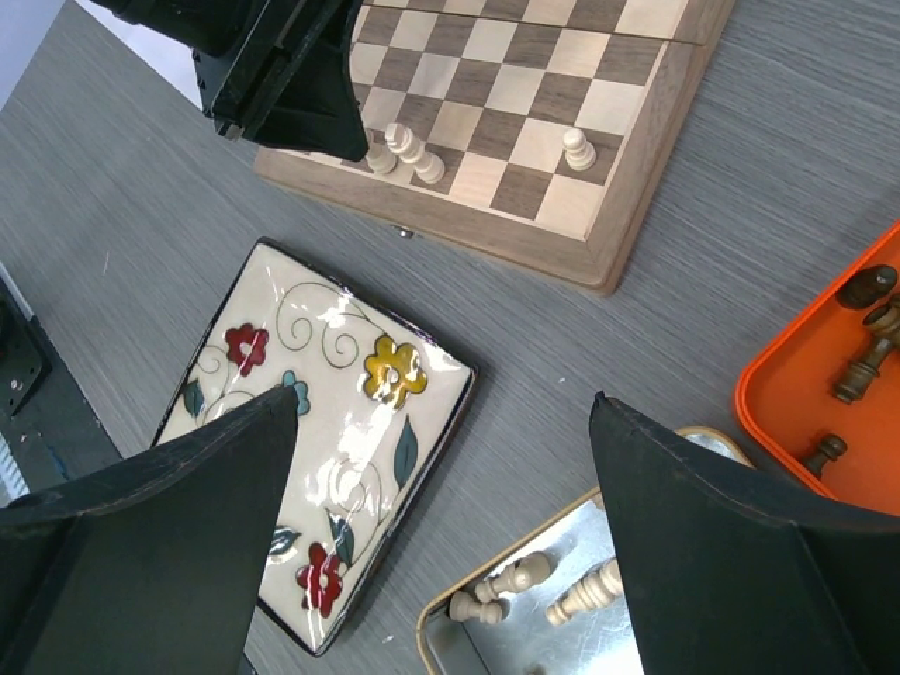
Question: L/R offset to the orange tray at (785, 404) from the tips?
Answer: Something like 167 millimetres right.

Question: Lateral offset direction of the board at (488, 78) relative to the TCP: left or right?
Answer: Right.

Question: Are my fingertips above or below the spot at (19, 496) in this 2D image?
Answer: In the 2D image, the fingertips are above the spot at (19, 496).

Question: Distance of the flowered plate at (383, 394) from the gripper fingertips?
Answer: About 212 millimetres straight-line.

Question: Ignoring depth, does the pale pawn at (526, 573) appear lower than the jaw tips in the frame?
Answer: Yes.

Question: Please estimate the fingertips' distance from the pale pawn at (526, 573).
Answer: roughly 176 millimetres

